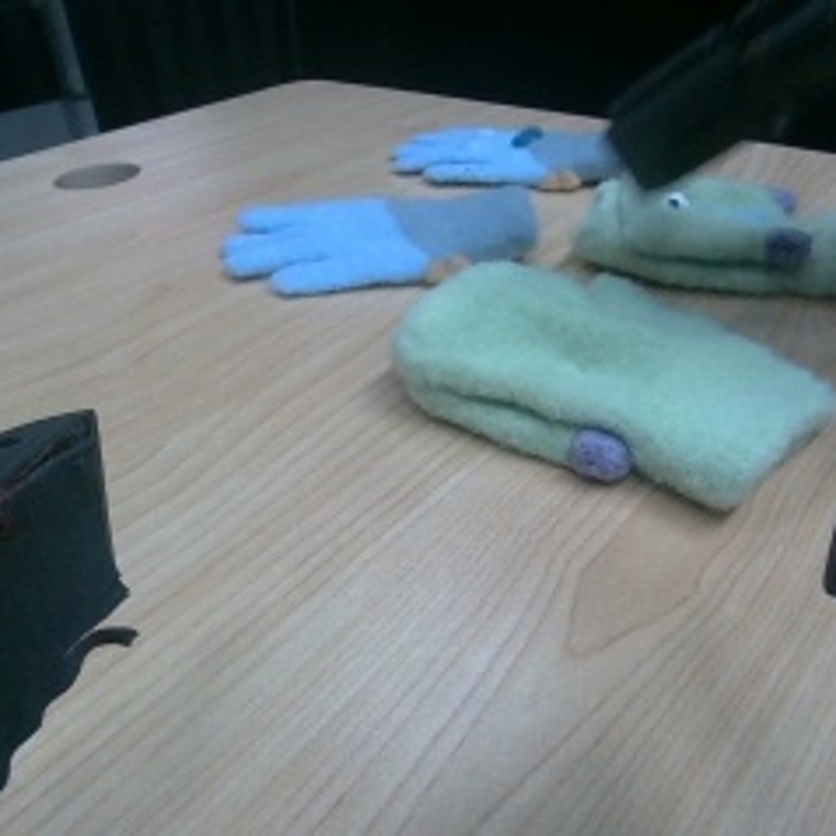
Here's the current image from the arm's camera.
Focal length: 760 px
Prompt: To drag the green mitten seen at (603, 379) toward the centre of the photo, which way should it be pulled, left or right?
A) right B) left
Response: B)

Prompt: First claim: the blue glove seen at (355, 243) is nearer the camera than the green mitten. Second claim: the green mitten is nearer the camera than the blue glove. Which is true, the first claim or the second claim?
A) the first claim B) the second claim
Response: B)

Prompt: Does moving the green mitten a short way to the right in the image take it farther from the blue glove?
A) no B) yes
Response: B)

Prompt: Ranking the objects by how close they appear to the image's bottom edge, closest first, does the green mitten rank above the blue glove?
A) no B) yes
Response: B)

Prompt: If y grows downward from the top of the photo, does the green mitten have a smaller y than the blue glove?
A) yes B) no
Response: B)

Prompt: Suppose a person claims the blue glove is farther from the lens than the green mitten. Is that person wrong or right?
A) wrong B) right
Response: B)

